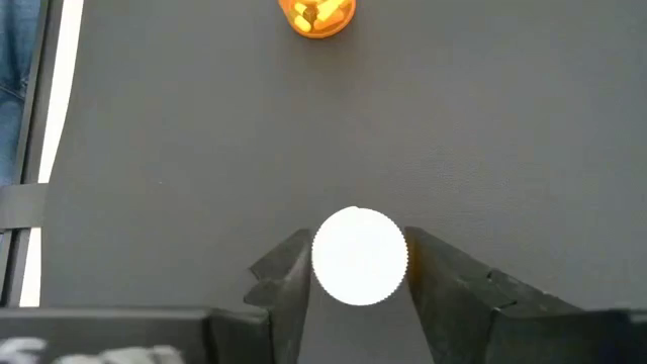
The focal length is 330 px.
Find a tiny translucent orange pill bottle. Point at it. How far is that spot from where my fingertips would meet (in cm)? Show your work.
Where the fingertips would meet: pixel (356, 239), depth ≈ 10.9 cm
Tiny translucent orange pill bottle: pixel (317, 16), depth ≈ 16.2 cm
Forward = object depth - fingertip depth = 16.2 - 10.9 = 5.3 cm
Right of the fingertips ≈ -1.4 cm
Down from the fingertips ≈ -10.1 cm
Distance = sqrt(forward^2 + right^2 + down^2) = sqrt(5.3^2 + (-1.4)^2 + (-10.1)^2) = 11.5 cm
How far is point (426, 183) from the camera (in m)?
0.153
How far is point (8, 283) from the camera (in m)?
0.188
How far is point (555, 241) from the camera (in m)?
0.139
